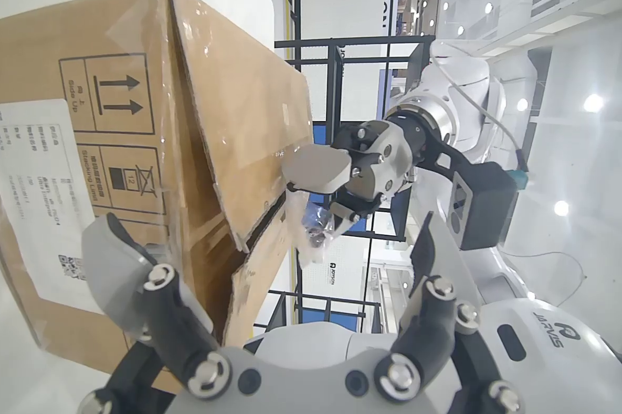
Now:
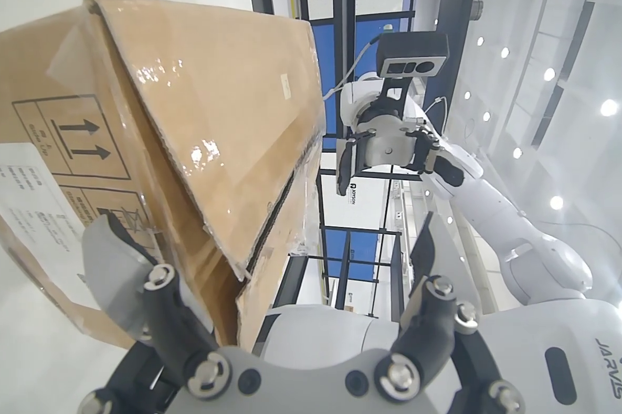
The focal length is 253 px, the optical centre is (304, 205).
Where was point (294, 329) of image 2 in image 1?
[284, 339]
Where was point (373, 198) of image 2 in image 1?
[353, 281]
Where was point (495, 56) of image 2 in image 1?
hidden
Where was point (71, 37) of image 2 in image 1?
moved
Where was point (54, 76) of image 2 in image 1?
moved
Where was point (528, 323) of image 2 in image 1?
[482, 314]
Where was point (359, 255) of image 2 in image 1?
hidden
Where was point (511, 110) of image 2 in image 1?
hidden
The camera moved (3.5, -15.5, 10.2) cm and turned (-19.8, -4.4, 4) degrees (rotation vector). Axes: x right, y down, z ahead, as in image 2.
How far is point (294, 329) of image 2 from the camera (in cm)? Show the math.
In image 1: (284, 339)
Lens distortion: small
Without the rotation = (284, 339) rotated by (19.8, 4.4, -4) degrees = (310, 241)
Shift in y = 241 - 329 = -88 px
Pixels from centre = 241 - 205 = 36 px
Depth = (focal length · move down - pixels from centre · move ahead) / shift = (253 · (-15.5) - 36 · 10.2) / (-88) = (-3921.5 - 367.2) / (-88) = -4288.7 / (-88) = 48.7 cm
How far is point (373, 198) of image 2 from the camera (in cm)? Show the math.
In image 1: (353, 281)
Lens distortion: small
Without the rotation = (353, 281) rotated by (19.8, 4.4, -4) degrees = (373, 188)
Shift in y = 188 - 198 = -10 px
Pixels from centre = 188 - 205 = -17 px
Depth = (focal length · move down - pixels from centre · move ahead) / shift = (253 · (-15.5) - (-17) · 10.2) / (-10) = (-3921.5 - (-173.4)) / (-10) = -3748.1 / (-10) = 374.8 cm
